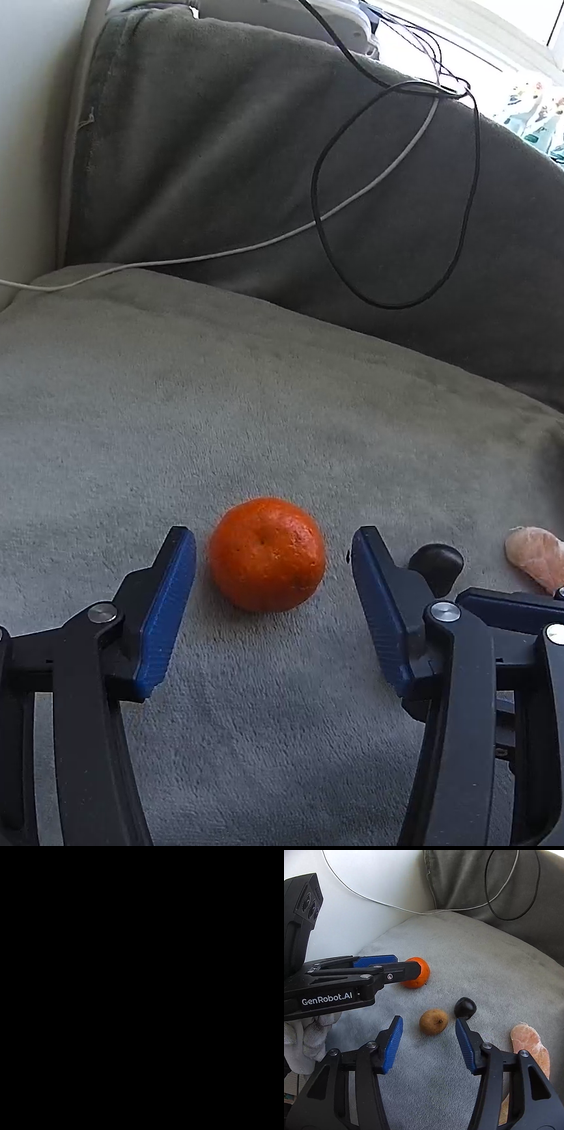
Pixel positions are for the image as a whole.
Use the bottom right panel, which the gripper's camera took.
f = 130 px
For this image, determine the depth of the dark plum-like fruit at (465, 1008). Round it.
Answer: around 13 cm
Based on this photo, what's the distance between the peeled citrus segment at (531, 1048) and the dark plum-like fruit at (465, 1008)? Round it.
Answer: around 8 cm
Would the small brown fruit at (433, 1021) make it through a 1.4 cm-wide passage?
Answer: no
